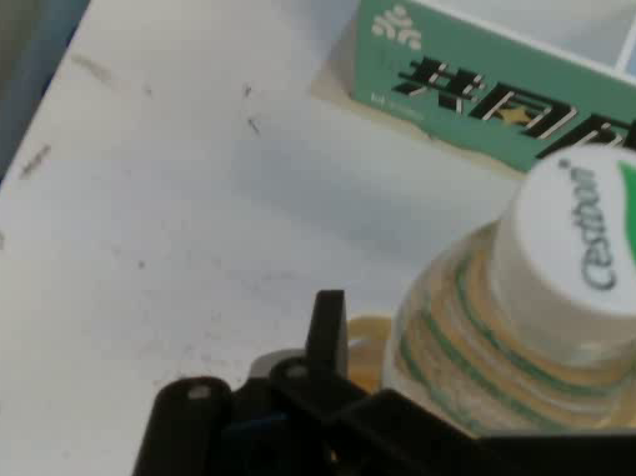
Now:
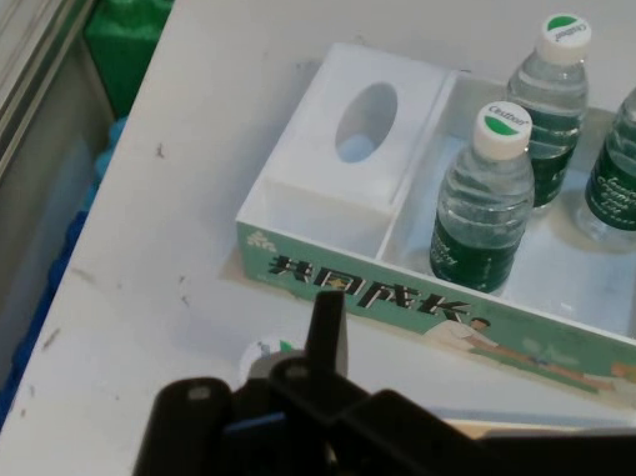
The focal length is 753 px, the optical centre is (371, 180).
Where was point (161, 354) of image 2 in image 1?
[213, 202]
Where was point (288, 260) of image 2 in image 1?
[437, 67]
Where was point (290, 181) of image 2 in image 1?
out of view
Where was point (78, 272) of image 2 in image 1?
[83, 63]
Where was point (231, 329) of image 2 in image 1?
[326, 174]
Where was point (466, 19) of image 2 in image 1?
out of view
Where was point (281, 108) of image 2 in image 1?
out of view
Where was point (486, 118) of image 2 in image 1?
out of view
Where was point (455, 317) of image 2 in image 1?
out of view
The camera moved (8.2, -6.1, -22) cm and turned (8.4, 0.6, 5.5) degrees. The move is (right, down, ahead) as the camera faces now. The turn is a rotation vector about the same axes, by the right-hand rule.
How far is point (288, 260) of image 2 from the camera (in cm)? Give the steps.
Same point in image 1: (437, 67)
Lens distortion: small
Corrected for the turn = (437, 67) rotated by (-8.4, -0.6, -5.5) degrees = (423, 173)
Parallax in x = 423 - 288 = 135 px
Pixels from centre = 423 - 371 = 52 px
Depth = (focal length × move right - pixels from centre × move ahead) / parallax = (753 × 8.2 - 52 × (-22)) / 135 = (6174.6 - (-1144)) / 135 = 7318.6 / 135 = 54.2 cm
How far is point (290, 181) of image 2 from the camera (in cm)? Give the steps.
Same point in image 1: out of view, so can't triangulate
Estimated depth ≈ 54.4 cm
